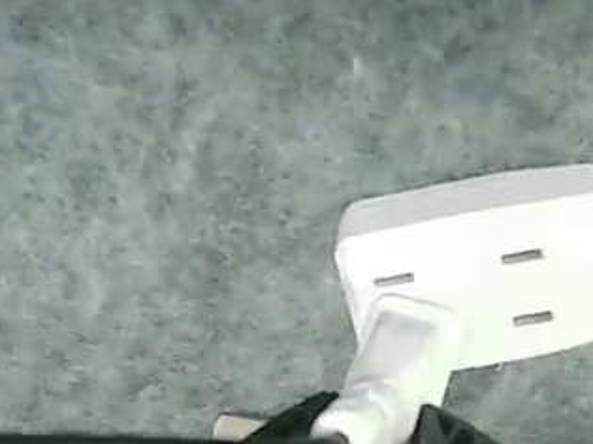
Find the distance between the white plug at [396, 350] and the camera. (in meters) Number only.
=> 0.13
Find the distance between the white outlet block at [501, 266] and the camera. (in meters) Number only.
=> 0.14
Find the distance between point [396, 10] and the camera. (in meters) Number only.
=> 0.14
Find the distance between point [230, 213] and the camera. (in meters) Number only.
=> 0.16
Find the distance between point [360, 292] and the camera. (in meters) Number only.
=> 0.15
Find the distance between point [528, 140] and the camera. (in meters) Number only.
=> 0.15
